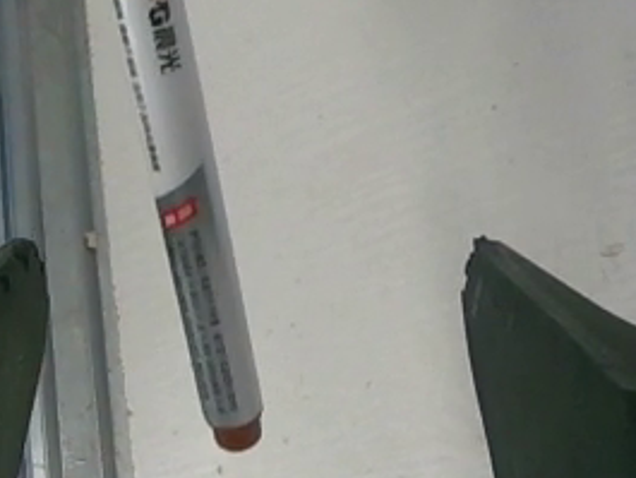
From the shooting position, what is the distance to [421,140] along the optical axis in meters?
0.305

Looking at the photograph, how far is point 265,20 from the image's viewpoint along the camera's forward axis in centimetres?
34.7

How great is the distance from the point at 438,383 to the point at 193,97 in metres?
0.179

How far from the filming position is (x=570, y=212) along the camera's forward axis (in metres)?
0.276

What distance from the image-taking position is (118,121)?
0.380 meters

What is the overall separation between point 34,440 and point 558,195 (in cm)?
23.4

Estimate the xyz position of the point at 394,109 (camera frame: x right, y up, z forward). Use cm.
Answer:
(2.5, 4.4, 31.2)

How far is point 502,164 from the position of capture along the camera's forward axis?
289 millimetres

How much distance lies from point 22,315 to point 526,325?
6.8 centimetres

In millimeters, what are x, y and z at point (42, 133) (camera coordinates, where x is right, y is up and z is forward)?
(-123, 47, 409)

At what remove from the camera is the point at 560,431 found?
4.10 inches

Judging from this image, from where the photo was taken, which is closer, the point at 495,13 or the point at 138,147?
the point at 495,13

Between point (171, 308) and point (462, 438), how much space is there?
122 millimetres

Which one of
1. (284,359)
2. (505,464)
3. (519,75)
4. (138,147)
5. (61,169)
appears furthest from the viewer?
(61,169)

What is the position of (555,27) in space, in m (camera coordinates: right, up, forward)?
(0.073, 0.065, 0.286)

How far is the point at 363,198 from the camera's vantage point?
1.028ft

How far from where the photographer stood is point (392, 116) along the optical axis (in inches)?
12.28

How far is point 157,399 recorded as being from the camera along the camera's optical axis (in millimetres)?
348

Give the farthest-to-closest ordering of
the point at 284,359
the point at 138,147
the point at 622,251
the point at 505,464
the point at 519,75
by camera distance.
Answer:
the point at 138,147 → the point at 284,359 → the point at 519,75 → the point at 622,251 → the point at 505,464

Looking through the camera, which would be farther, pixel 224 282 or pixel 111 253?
pixel 111 253

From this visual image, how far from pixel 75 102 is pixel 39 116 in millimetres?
23

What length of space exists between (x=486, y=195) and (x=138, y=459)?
162mm

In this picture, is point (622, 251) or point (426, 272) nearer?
point (622, 251)
